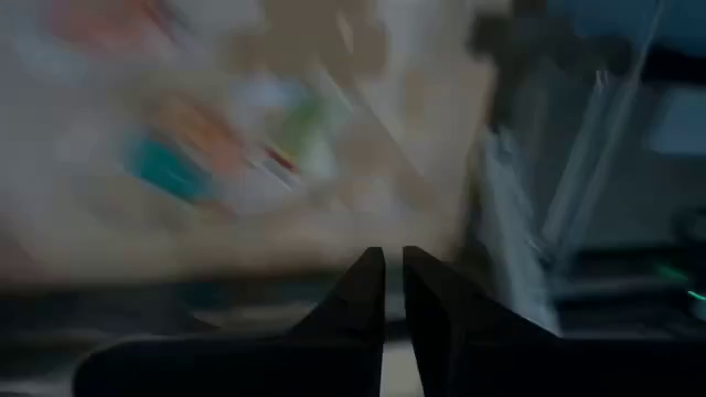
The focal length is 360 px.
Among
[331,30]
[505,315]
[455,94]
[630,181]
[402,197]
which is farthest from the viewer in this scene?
[630,181]

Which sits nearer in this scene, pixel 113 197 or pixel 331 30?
pixel 331 30

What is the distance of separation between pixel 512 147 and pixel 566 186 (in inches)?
2.65

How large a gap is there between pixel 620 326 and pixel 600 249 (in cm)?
8.8

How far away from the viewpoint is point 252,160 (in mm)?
217

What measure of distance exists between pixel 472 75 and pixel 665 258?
0.263 meters

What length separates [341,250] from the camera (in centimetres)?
26.4

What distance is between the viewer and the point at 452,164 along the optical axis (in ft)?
0.793

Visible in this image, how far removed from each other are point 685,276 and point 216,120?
407 millimetres

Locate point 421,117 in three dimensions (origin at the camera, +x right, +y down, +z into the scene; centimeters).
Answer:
(4.1, -5.2, 22.1)

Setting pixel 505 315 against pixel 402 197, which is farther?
pixel 402 197

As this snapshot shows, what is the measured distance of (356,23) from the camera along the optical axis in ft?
0.620

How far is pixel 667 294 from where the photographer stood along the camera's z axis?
32.4cm

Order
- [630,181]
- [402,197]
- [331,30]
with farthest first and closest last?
1. [630,181]
2. [402,197]
3. [331,30]

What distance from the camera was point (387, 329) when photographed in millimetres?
286

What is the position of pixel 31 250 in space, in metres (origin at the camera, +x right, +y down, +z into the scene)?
(-0.208, 0.032, 0.227)

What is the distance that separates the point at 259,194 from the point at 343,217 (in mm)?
59

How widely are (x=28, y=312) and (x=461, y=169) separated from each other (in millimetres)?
307

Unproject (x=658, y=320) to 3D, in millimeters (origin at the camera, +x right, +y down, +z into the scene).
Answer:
(283, 111, 330)

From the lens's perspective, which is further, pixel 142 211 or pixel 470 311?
pixel 142 211

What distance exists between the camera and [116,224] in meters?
0.227

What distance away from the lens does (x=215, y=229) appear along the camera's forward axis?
239 millimetres

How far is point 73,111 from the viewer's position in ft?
0.617
